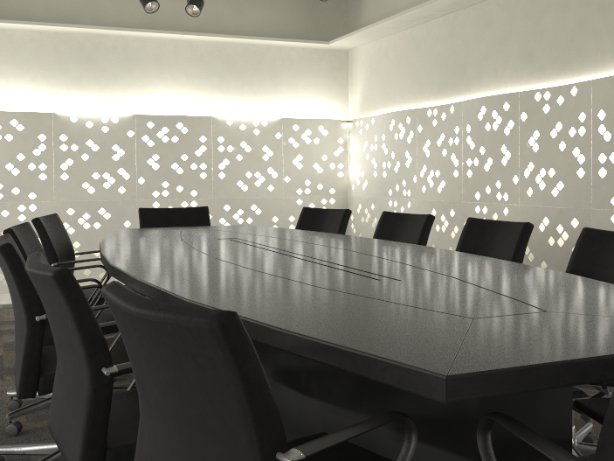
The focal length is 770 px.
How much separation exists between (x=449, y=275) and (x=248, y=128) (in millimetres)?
4343

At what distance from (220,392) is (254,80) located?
551 centimetres

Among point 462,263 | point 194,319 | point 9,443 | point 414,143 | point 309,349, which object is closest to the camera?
point 194,319

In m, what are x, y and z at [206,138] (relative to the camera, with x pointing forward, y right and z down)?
(6.16, -0.80, -0.73)

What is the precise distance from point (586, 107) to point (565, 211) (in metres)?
0.55

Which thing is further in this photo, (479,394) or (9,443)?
(9,443)

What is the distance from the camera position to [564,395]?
5.07 ft

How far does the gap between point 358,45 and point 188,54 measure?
1406 millimetres

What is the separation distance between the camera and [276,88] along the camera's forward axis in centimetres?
649

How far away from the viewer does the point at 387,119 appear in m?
5.89

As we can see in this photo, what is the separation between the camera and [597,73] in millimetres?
3885

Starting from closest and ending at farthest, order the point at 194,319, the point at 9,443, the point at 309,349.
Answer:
the point at 194,319, the point at 309,349, the point at 9,443

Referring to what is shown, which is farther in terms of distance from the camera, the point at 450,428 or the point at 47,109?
the point at 47,109

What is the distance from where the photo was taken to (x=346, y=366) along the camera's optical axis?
1.29 metres

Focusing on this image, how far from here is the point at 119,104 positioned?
6.04m

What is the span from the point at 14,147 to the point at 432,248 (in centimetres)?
381

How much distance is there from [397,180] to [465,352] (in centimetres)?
465

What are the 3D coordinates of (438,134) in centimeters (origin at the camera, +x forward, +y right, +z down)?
(524, 90, -66)

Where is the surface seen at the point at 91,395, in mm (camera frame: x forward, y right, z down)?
(1631, -444, 340)

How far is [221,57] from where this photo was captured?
631cm

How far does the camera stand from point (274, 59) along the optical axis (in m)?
6.47

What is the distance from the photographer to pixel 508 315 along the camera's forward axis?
155 centimetres

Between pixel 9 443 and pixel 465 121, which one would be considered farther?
pixel 465 121
